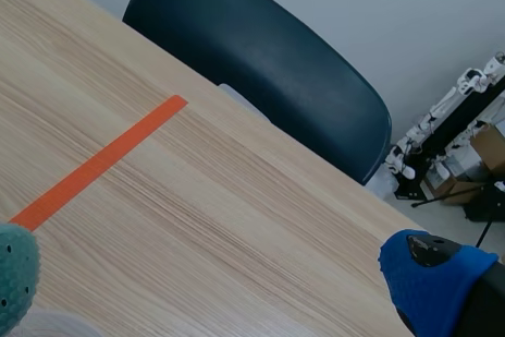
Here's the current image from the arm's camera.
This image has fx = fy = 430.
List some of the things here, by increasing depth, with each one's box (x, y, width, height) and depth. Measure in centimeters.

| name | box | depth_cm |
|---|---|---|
| orange tape strip | [10, 96, 177, 135] | 36.7 |
| cardboard box | [424, 167, 58, 38] | 185.8 |

